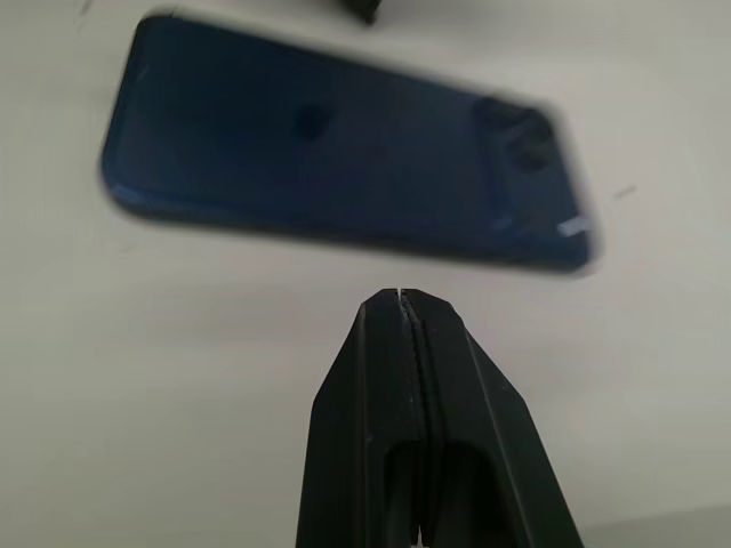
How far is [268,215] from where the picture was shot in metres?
0.13

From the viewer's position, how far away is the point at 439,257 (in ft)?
0.48

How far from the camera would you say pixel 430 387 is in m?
0.06

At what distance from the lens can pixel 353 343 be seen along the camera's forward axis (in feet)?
0.24

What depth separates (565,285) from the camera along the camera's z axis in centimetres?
15.7

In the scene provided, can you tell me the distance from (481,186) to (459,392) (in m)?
0.11

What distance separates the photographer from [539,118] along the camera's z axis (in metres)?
0.19

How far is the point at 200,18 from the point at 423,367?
15.3cm

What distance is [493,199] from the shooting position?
0.16 meters

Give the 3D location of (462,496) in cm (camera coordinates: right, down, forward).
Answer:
(1.3, 2.9, 5.9)

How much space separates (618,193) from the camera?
186mm

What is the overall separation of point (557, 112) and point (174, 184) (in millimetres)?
164

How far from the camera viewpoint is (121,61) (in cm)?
14.2

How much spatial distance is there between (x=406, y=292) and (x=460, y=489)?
0.126 ft

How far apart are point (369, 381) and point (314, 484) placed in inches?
0.61

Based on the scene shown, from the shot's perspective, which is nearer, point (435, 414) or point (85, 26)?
point (435, 414)

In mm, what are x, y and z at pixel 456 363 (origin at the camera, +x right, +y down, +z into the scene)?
(14, 14, 68)

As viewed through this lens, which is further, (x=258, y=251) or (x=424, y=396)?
(x=258, y=251)

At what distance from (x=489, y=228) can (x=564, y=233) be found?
0.03 meters

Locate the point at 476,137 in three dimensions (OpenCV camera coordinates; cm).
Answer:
(4.4, -5.1, 16.9)

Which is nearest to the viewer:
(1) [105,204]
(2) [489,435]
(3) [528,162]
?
(2) [489,435]

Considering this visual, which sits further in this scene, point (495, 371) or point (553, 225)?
point (553, 225)

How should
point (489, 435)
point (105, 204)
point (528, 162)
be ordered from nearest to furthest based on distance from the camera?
point (489, 435)
point (105, 204)
point (528, 162)
